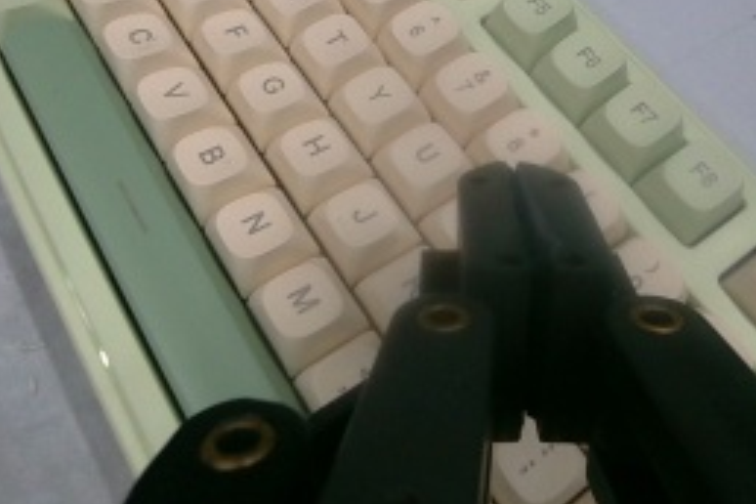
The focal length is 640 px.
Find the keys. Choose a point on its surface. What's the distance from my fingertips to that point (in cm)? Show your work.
Where the fingertips would meet: at (508, 248), depth ≈ 11.2 cm
Keys: at (426, 162), depth ≈ 13.7 cm
Ahead = object depth − fingertip depth = 13.7 − 11.2 = 2.5 cm
Right of the fingertips ≈ -1.6 cm
Down from the fingertips ≈ -1.7 cm
Total distance = √(ahead² + right² + down²) = √(2.5² + (-1.6)² + (-1.7)²) = 3.4 cm
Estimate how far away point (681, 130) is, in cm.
14.1
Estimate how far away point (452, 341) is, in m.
0.07
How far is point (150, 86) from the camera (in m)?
0.14
